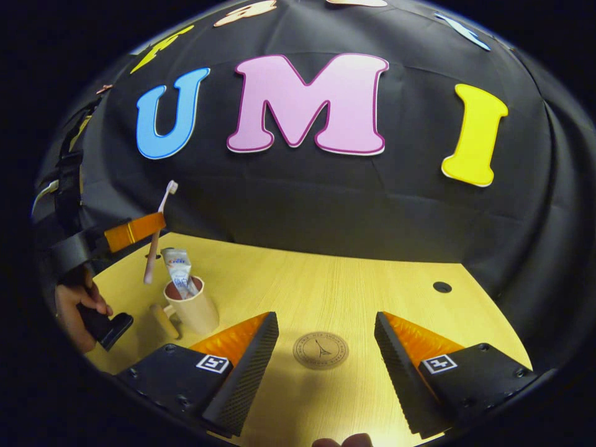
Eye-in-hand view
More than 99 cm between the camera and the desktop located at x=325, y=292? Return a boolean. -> False
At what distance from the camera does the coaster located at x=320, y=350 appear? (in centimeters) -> 25.1 cm
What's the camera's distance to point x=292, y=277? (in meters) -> 0.460 m
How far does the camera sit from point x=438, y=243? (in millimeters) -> 450 mm
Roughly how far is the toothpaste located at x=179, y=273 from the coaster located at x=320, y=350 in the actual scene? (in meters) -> 0.269 m
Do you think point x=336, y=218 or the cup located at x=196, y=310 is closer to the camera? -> The cup located at x=196, y=310
